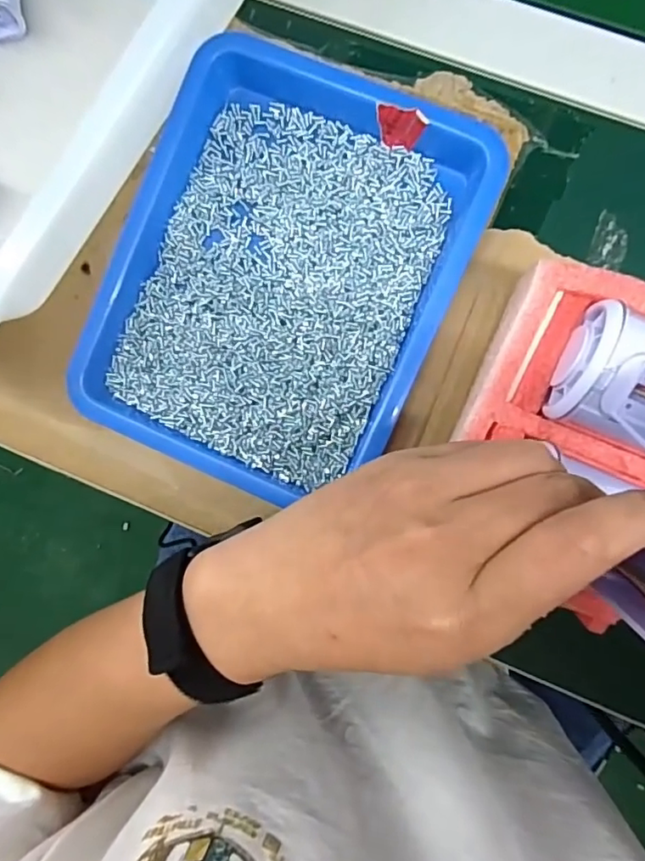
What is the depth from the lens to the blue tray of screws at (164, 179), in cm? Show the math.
Opposite edges: (367, 77), (199, 469)
Physical span parallel to the image plane: about 23.3 cm
Span in the image = sqrt((367 - 199)^2 + (469 - 77)^2) = 426 px
Focal length: about 540 px
Depth = focal length * physical span / span in the image = 540 * 23.3 / 426 = 29.5 cm
